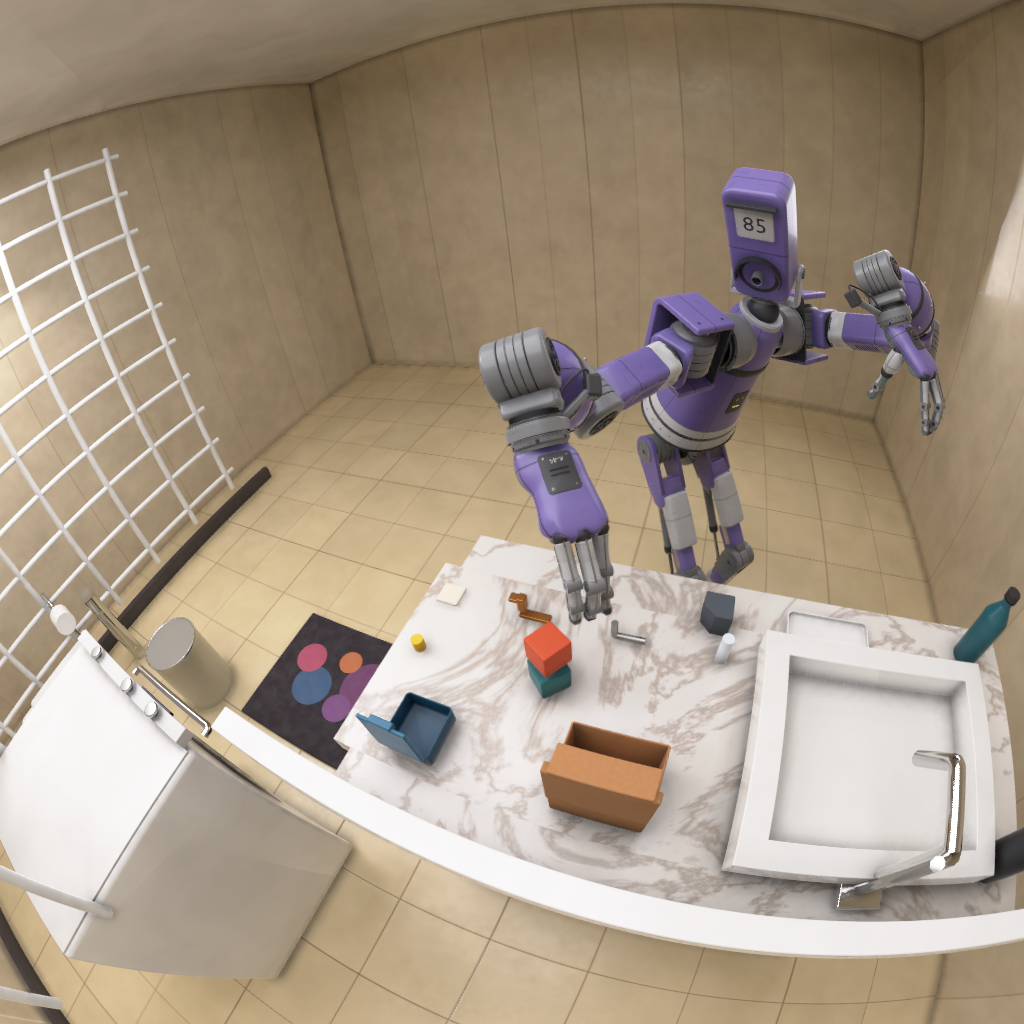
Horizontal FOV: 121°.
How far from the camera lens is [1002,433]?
1154 mm

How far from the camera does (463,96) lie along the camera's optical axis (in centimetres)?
232.9

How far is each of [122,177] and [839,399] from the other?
470.2cm

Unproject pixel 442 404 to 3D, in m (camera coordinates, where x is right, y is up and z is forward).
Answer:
(-0.494, 0.764, 3.353)

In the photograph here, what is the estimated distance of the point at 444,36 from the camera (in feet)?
6.68

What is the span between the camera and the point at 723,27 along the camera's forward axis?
1515 mm

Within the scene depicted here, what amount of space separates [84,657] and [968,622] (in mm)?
2924

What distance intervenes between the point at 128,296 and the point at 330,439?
1.70 meters

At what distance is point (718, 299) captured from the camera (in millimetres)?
2701

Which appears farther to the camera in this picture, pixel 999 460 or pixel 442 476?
pixel 442 476

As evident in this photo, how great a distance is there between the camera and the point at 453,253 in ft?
10.44

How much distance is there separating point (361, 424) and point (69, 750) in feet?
9.43

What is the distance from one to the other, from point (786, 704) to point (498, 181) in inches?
129.94

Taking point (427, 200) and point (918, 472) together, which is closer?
point (918, 472)

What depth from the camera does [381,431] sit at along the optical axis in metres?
3.17

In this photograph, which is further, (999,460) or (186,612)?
(186,612)

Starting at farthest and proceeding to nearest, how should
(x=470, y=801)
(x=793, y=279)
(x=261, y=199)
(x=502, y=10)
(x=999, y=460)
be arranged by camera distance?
1. (x=261, y=199)
2. (x=502, y=10)
3. (x=999, y=460)
4. (x=793, y=279)
5. (x=470, y=801)

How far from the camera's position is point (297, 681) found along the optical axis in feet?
5.69

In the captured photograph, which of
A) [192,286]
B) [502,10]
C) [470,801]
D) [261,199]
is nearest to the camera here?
[470,801]

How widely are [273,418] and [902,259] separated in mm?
4398

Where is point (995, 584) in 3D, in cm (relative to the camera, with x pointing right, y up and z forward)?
(177.1, -26.6, 111.9)

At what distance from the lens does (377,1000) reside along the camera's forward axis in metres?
0.84

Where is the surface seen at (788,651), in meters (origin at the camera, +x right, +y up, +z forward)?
(0.412, -0.208, 0.619)
